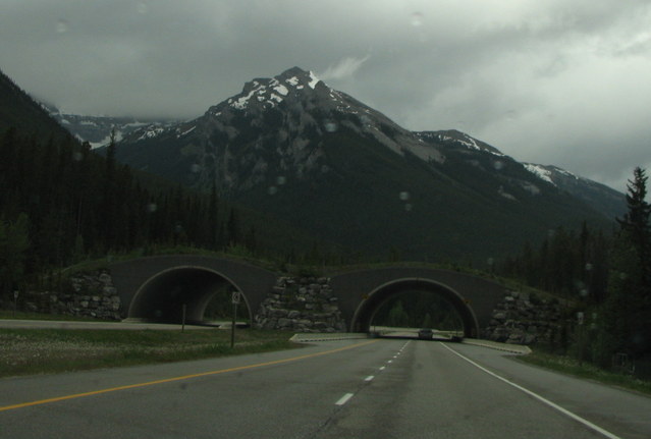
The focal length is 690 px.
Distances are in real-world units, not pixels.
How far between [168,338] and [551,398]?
25411 millimetres

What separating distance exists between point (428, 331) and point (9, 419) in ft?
208

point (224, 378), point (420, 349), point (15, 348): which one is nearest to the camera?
point (224, 378)

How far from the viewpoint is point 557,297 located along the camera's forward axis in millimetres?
60625

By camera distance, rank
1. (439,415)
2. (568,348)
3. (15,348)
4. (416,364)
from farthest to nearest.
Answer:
(568,348) > (416,364) > (15,348) > (439,415)

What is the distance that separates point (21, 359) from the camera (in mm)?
17656

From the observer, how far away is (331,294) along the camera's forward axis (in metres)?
61.7

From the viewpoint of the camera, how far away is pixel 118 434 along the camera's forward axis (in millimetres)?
8047

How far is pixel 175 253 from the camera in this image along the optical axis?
62.4 meters

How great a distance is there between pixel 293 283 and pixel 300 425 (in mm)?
52627

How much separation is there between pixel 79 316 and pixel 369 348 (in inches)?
1263

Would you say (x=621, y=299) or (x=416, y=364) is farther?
(x=621, y=299)

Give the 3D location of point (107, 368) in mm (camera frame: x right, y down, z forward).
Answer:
(-5569, 3800, 17641)

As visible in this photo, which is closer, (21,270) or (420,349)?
(420,349)

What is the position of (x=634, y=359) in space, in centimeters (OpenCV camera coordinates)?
(2720, 1230, 6084)

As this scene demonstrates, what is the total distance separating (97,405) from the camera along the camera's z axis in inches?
402

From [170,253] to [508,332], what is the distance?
99.9 ft

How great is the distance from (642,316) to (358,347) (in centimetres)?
3679

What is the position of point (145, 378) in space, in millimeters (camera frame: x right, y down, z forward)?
(-3939, 3472, 15086)

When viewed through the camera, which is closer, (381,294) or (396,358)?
(396,358)

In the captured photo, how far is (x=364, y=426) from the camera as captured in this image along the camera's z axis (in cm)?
948

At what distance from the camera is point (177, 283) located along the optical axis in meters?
68.3

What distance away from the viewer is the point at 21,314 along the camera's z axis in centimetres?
4906
